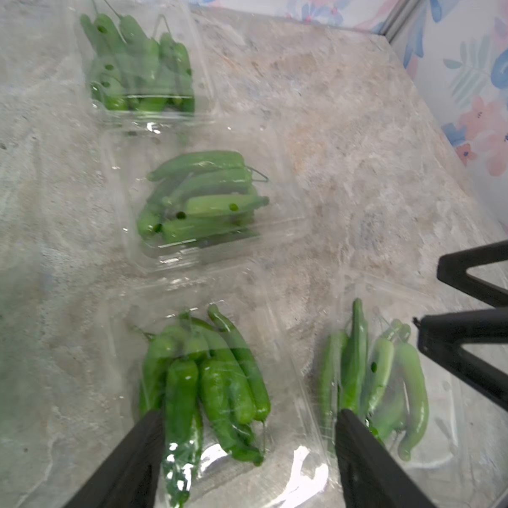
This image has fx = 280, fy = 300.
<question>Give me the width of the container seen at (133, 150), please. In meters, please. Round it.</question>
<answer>around 0.21 m</answer>
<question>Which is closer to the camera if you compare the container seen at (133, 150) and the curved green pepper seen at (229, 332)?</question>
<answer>the curved green pepper</answer>
